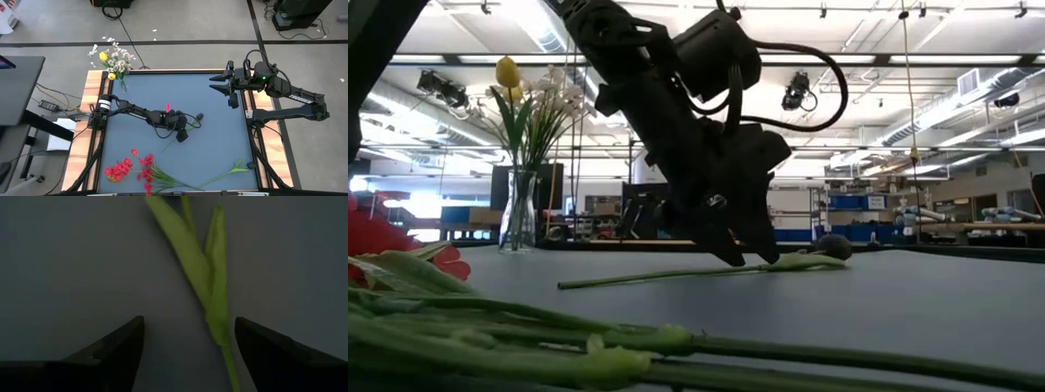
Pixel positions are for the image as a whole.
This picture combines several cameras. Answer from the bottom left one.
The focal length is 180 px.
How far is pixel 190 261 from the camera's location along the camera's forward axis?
0.375ft

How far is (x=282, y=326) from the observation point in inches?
4.81

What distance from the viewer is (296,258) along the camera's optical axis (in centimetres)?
13.7

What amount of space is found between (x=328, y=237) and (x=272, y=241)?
0.179 feet

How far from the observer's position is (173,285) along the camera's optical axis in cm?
11.6

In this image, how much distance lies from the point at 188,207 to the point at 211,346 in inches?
3.82

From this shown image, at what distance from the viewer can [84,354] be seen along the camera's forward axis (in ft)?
0.204

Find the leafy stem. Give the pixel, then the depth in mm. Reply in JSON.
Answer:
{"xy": [216, 299], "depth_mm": 112}

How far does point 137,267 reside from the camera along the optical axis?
11.4 cm

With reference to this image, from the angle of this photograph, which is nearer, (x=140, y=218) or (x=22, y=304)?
(x=22, y=304)

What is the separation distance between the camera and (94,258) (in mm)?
111

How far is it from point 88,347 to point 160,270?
2.60 inches

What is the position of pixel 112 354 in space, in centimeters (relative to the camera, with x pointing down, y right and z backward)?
(2.2, -2.3, -6.5)

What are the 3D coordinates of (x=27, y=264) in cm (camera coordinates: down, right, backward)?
(-1.9, -8.8, -10.4)

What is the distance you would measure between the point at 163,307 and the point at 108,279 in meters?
0.038

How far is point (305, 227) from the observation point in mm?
145

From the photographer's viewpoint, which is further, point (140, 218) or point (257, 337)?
point (140, 218)
